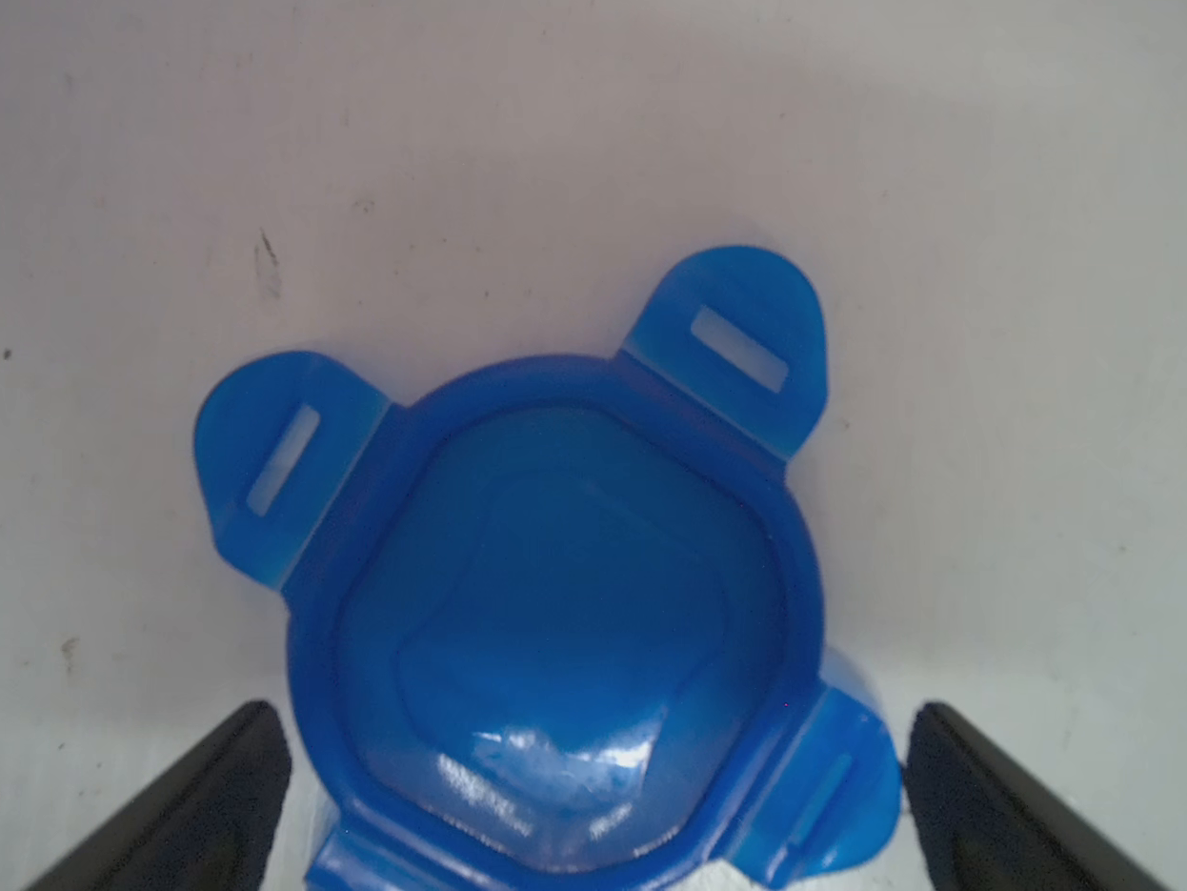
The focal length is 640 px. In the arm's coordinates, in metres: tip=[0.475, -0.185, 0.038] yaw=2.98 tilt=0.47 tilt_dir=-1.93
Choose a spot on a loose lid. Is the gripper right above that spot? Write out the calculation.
Loose lid: pixel (570, 598)
Spot straight below the gripper: (561, 703)
Error right in the picture ≈ 0.002 m
Error up in the picture ≈ 0.015 m
Picture right, in the arm's axes = (cos(yaw), sin(yaw)) = (cos(2.98), sin(2.98)) = (-0.987, 0.161)
Picture up, in the arm's axes = (-sin(yaw), cos(yaw)) = (-0.161, -0.987)
Move = error right · picture right + error up · picture up = 0.002 · (-0.987, 0.161) + 0.015 · (-0.161, -0.987) = (-0.004, -0.014) m
Target = tip + move = (0.475, -0.185) + (-0.004, -0.014) = (0.471, -0.199) m
Length of the move = √((-0.004)² + (-0.014)²) = 0.015 m
Lined up (within 0.02 m)? 0.015 < 0.02, so yes
